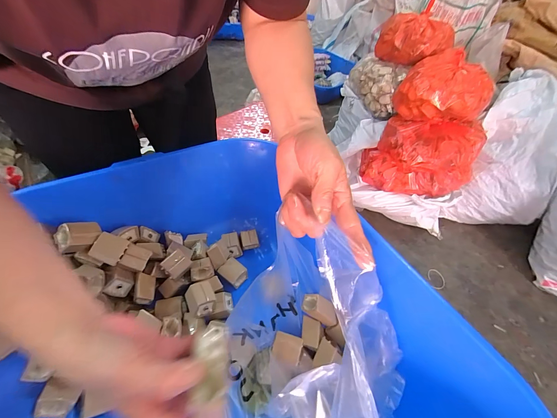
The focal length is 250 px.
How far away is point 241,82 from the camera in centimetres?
206.2

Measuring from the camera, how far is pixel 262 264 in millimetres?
493

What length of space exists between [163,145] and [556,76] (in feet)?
5.13

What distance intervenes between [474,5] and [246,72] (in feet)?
4.95

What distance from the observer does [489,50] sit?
112.8 cm

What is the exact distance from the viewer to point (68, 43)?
19.7 cm

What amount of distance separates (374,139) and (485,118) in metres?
0.44

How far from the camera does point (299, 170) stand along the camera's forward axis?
255mm

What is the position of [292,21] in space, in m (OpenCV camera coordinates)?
(0.017, -0.228, 0.303)

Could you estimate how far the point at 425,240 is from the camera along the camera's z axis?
43.95 inches

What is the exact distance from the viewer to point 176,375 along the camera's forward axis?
0.593ft

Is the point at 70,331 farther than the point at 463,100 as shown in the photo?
No

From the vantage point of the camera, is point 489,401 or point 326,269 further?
point 489,401

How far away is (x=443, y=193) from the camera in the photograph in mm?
1008

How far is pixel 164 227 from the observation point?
1.546ft

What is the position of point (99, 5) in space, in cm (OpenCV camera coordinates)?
(-13.1, -14.9, 18.3)

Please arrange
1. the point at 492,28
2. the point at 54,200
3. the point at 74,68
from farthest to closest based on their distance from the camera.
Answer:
the point at 492,28
the point at 54,200
the point at 74,68

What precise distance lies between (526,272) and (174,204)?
1.41 meters

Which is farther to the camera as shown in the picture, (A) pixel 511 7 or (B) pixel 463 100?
(A) pixel 511 7

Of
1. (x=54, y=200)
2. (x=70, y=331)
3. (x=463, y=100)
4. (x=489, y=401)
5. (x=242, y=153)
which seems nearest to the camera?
(x=70, y=331)

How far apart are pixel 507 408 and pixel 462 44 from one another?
1.48 m

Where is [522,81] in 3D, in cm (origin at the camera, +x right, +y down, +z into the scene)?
(99.5, -51.8, 101.1)

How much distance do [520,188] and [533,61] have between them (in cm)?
67.9
